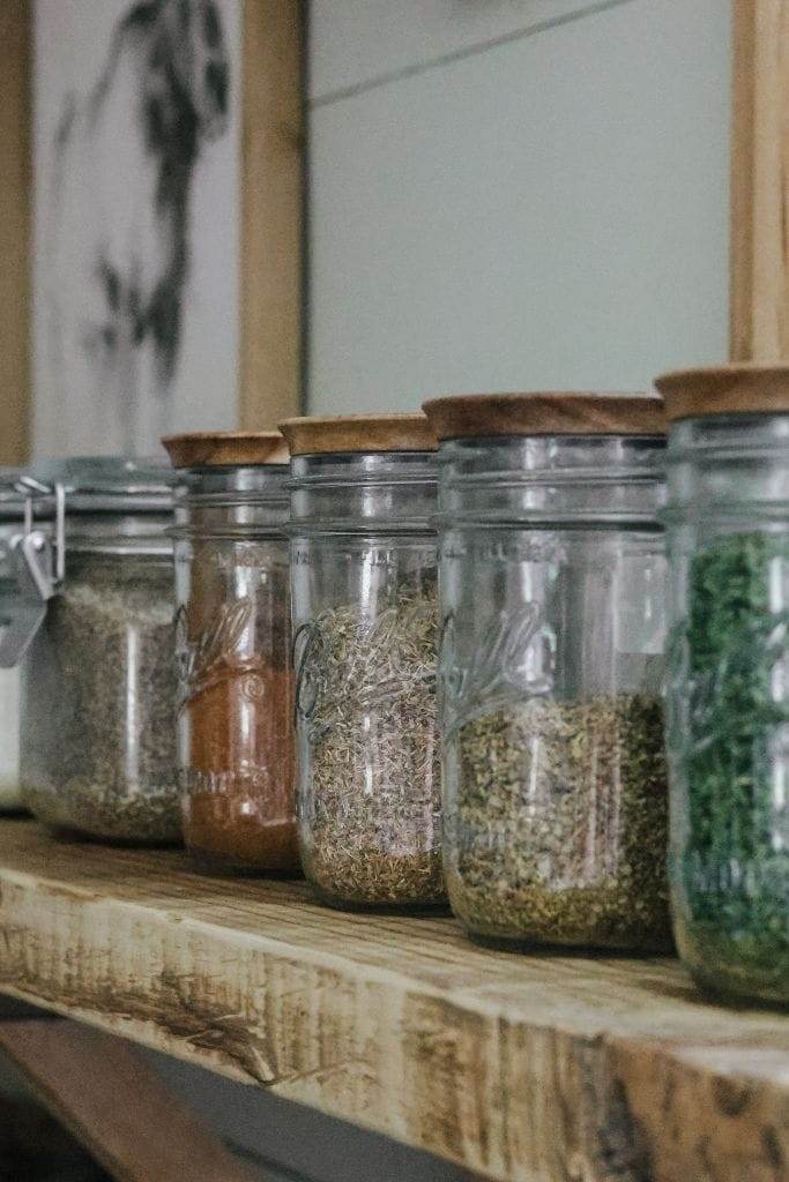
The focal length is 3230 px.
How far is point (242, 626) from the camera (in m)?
1.153
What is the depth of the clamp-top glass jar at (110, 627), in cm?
124.6
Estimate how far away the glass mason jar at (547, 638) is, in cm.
98.2
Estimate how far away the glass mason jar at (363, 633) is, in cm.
106.4
